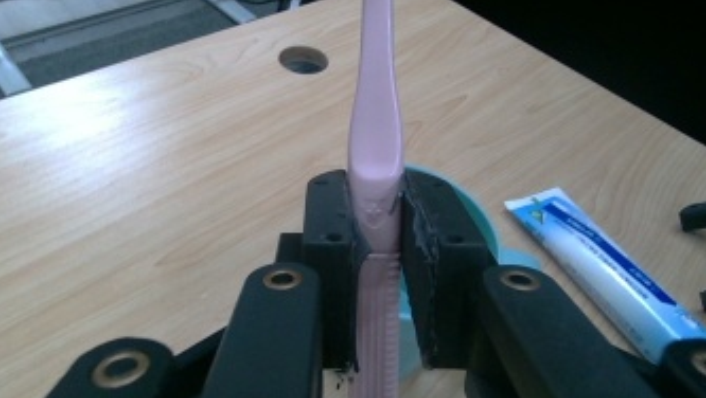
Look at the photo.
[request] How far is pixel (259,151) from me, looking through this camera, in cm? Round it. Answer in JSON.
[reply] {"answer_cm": 37}
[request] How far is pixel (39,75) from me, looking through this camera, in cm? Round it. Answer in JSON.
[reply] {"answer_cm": 127}
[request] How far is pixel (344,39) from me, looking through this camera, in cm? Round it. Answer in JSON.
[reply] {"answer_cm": 50}
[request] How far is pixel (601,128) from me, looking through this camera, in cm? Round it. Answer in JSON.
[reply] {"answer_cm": 46}
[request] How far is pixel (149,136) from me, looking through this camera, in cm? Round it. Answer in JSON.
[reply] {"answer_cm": 36}
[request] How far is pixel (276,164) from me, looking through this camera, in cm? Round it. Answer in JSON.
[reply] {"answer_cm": 36}
